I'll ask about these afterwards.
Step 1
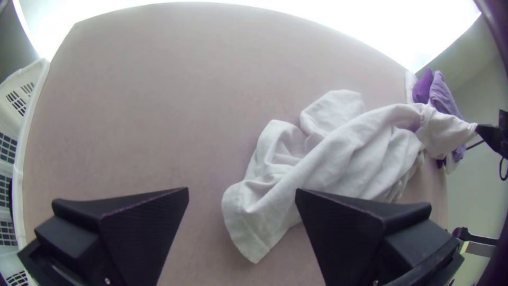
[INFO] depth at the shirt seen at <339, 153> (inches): 6.0
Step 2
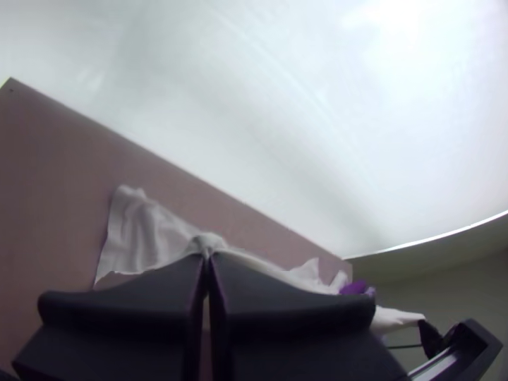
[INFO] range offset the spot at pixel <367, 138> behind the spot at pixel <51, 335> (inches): 20.4
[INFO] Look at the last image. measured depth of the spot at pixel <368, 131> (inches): 20.8
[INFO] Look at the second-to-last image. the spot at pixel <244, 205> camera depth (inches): 5.1
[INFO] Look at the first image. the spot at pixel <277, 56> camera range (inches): 10.6
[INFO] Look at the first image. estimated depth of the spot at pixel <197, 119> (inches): 8.1
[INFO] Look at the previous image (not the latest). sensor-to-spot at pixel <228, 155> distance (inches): 7.9
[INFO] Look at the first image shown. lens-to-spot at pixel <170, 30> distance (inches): 9.5
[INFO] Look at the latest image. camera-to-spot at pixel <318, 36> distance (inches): 14.1
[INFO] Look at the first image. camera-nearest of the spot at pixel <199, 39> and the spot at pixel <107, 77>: spot at pixel <107, 77>
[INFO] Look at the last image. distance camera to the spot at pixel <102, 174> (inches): 12.6
